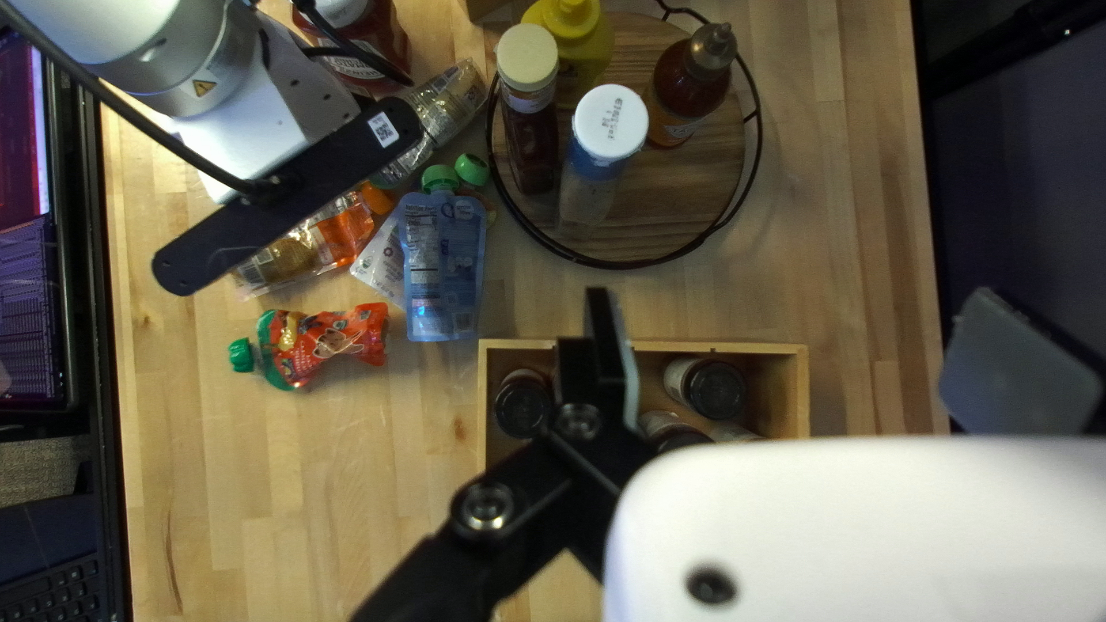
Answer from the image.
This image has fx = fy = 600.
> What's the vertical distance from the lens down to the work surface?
560 mm
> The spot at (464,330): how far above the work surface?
17 mm
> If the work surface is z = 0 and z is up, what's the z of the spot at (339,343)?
43 mm
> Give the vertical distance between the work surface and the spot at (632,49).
25 mm
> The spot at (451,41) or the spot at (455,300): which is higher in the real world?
the spot at (455,300)
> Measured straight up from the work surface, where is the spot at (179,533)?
0 mm
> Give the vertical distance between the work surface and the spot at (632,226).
25 mm
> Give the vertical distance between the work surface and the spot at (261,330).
18 mm
